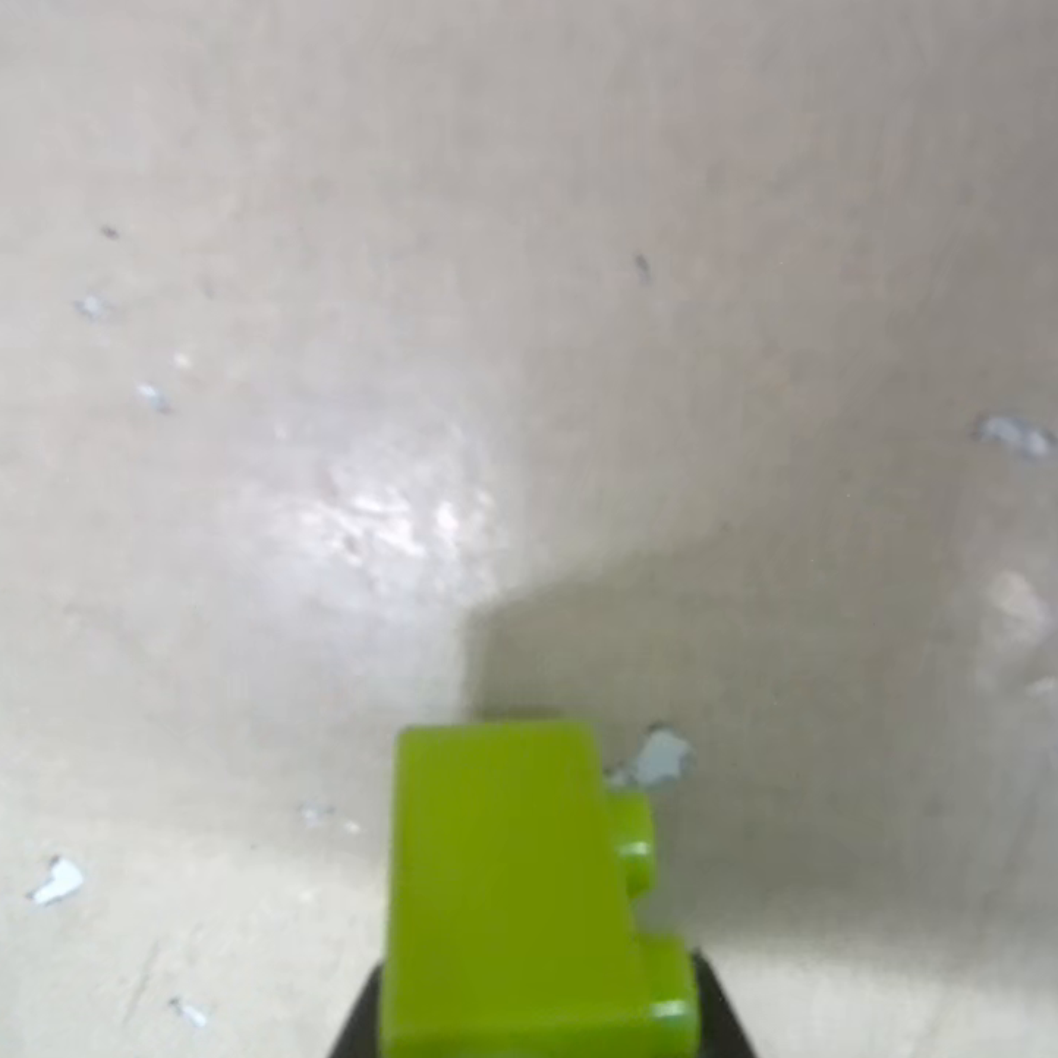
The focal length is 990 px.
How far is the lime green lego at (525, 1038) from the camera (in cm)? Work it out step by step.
Actual span ~ 2.3 cm
Endpoints: (380, 1038), (698, 1038)
Span in pixels = 698 - 380 = 318 px
Distance = focal length * actual span / span in pixels = 990 * 2.3 / 318 = 7.2 cm
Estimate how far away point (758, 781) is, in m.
0.106
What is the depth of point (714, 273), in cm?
9.0
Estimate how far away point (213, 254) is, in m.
0.098
